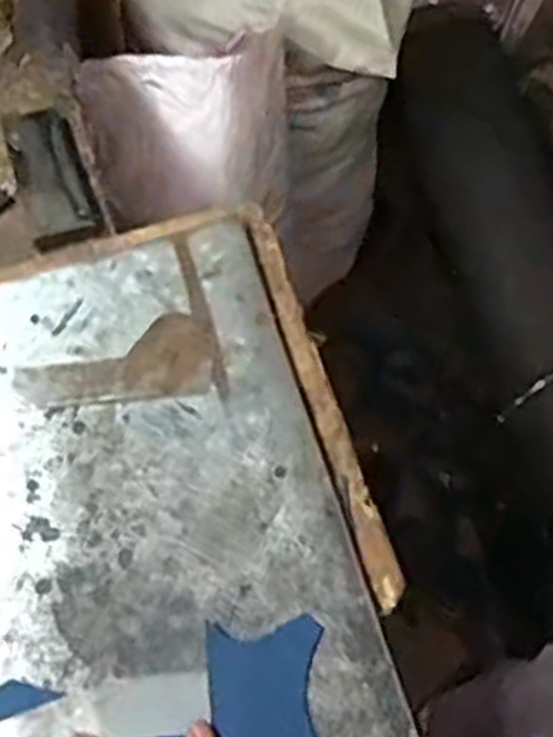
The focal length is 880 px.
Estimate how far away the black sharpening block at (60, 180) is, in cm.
73.4
